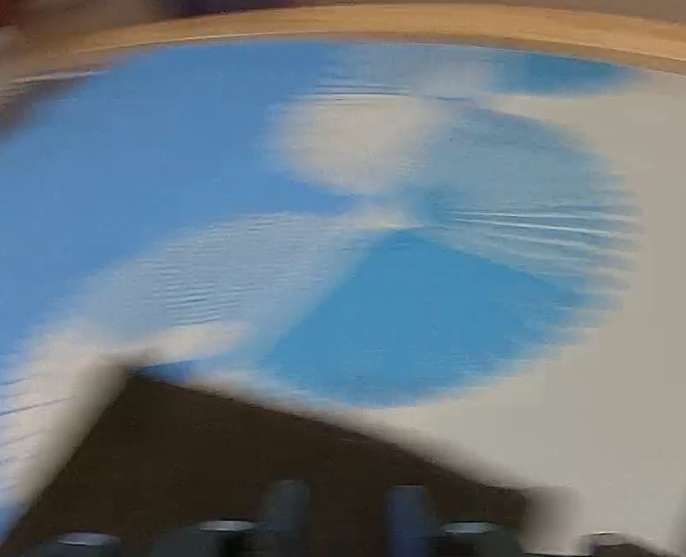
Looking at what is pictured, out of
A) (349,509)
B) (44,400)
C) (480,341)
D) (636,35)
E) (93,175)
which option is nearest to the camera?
(349,509)

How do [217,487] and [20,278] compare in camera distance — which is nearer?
[217,487]

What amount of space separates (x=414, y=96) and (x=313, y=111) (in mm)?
86

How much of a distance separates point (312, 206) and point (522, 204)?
137 millimetres

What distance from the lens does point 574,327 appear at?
0.282m

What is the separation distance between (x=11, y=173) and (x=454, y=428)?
652mm

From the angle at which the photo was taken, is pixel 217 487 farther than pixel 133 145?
No

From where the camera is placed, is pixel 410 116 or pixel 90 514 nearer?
pixel 90 514

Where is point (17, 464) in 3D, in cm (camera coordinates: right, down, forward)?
(-18.7, 10.1, 32.1)

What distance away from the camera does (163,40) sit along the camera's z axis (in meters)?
0.825

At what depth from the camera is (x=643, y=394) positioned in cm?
24.5

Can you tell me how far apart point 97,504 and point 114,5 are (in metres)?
1.081

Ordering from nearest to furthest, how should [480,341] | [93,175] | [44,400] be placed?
[480,341]
[44,400]
[93,175]

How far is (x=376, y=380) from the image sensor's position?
0.294m

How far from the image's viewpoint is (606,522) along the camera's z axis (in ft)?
0.691

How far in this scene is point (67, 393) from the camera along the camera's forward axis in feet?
1.160

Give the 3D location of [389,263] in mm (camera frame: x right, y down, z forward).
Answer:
(26, -8, 352)

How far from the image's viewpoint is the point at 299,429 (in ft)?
0.929

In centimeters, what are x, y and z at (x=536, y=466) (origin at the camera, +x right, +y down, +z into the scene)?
(7.6, 7.3, 23.7)

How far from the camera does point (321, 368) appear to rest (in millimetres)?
309

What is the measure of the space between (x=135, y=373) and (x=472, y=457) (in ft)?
0.646

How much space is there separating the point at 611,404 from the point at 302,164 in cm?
29.0

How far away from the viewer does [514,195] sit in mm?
365
